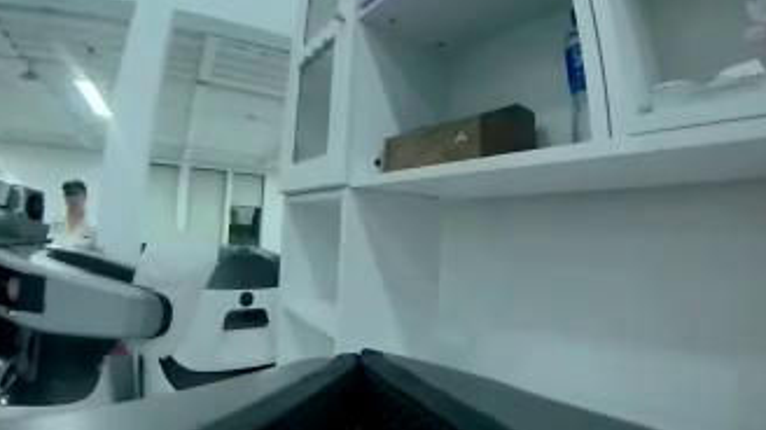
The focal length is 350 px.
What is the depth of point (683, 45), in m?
0.372
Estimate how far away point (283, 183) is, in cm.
82.9
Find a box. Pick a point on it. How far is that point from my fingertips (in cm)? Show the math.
Where the fingertips would meet: pixel (343, 336), depth ≈ 10.7 cm
Box: pixel (496, 132), depth ≈ 47.4 cm
Forward = object depth - fingertip depth = 47.4 - 10.7 = 36.7 cm
Right of the fingertips ≈ 19.1 cm
Down from the fingertips ≈ -10.7 cm
Distance = √(forward² + right² + down²) = √(36.7² + 19.1² + (-10.7)²) = 42.7 cm
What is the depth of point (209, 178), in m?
4.480
